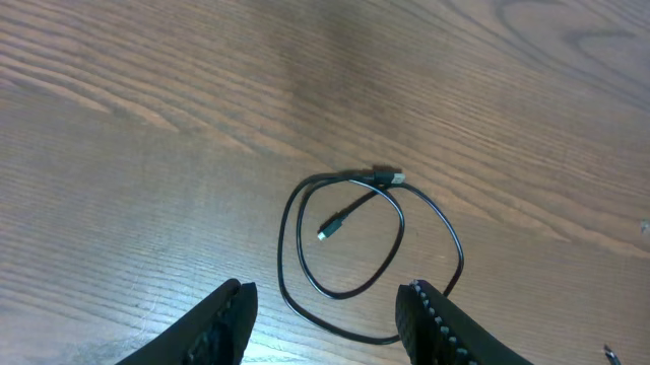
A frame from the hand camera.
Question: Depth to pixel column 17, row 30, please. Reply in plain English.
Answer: Roughly 0.285m from the viewpoint.

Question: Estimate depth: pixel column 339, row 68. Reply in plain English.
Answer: It's 0.342m away.

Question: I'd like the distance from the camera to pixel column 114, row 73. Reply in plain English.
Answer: Depth: 0.298m.

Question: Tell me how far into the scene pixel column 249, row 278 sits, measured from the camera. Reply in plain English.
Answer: Its depth is about 0.312m.

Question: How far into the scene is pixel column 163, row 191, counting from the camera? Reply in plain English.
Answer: Maybe 0.301m.

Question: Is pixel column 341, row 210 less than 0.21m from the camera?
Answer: No.

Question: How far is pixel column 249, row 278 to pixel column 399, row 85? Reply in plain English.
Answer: Best guess: 0.251m.

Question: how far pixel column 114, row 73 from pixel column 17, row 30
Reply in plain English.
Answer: The distance is about 0.082m.

